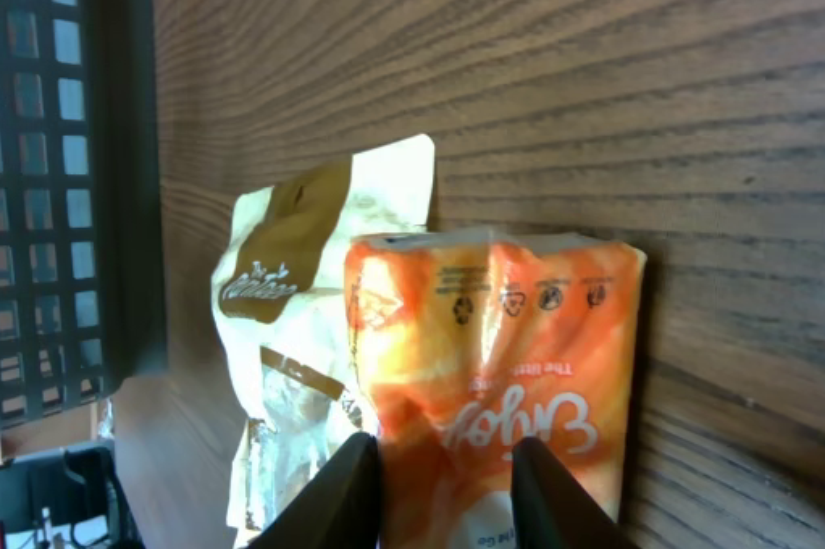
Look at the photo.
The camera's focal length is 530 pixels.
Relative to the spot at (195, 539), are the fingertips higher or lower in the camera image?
Higher.
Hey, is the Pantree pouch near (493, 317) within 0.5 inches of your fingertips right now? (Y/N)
N.
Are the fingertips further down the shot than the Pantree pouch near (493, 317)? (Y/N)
Y.
